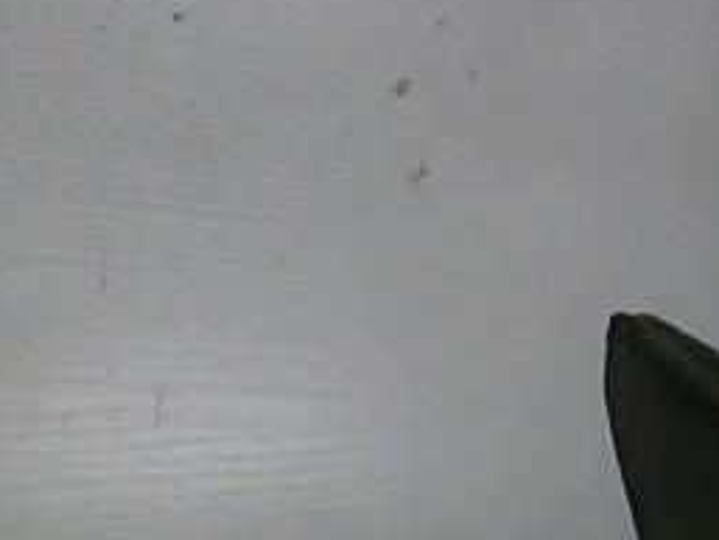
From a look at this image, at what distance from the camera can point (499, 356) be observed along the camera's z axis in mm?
356

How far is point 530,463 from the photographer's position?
0.373 meters

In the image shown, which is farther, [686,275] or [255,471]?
[686,275]

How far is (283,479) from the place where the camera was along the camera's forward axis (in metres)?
0.329

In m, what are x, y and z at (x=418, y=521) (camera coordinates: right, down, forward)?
(0.019, 0.080, 0.356)

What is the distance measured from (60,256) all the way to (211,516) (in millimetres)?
91

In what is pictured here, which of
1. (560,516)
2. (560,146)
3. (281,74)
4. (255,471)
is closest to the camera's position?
(281,74)

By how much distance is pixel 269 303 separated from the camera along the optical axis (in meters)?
0.313

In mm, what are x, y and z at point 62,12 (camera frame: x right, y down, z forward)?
(-74, -64, 267)

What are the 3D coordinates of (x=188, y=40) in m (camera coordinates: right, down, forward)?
(-0.045, -0.060, 0.284)

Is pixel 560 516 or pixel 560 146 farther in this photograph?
pixel 560 516

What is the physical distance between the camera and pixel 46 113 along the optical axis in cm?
27.1

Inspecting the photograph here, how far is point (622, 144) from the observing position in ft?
1.181

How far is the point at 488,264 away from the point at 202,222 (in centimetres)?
9.6

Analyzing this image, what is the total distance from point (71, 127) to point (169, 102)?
1.05 inches

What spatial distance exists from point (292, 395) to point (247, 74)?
95mm

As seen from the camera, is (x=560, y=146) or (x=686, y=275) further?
(x=686, y=275)

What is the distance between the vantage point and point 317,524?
13.32 inches

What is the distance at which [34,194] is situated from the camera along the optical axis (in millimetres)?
274

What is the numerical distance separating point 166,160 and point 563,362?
0.156 m

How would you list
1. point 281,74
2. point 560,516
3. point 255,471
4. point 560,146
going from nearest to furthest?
point 281,74
point 255,471
point 560,146
point 560,516

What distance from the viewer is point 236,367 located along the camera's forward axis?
312 mm

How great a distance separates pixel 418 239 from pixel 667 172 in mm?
98
